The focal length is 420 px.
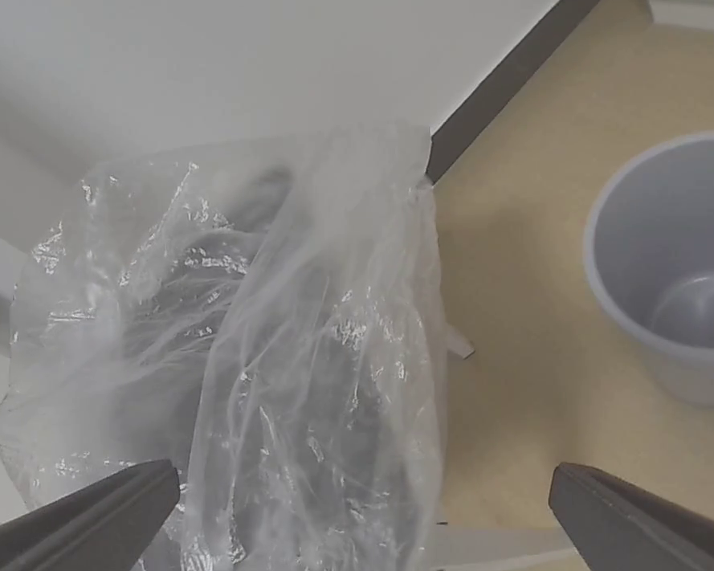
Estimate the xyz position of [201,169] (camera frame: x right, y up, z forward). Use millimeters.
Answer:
(-98, 73, 245)

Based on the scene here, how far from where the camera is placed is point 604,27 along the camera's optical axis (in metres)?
0.787

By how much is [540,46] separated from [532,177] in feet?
1.271

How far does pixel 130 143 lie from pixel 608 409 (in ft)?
2.753

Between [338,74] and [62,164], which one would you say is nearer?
[62,164]

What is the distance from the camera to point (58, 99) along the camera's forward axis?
550mm

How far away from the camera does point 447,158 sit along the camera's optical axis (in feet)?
2.949

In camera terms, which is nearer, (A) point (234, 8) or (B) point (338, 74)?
(A) point (234, 8)

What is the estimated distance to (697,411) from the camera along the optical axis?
0.395 meters

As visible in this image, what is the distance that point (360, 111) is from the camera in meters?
0.771

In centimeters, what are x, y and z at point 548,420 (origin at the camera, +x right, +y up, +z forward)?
(25.9, -18.5, 52.0)

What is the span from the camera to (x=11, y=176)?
48.9 cm

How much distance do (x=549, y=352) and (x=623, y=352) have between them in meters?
0.107

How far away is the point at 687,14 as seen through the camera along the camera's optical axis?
0.596 metres

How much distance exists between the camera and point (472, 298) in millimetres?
706

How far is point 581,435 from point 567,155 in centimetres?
50.8

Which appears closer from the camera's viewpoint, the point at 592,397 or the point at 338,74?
the point at 592,397

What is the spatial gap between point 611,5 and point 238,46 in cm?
91.3

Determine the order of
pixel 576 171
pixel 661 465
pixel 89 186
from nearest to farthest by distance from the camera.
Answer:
pixel 89 186
pixel 661 465
pixel 576 171

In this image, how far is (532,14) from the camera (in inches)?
31.28

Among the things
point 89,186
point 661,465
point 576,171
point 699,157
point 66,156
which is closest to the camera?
point 89,186

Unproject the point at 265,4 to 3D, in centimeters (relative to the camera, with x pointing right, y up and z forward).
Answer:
(-15.7, 47.8, 60.6)

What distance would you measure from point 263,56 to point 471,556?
0.746m
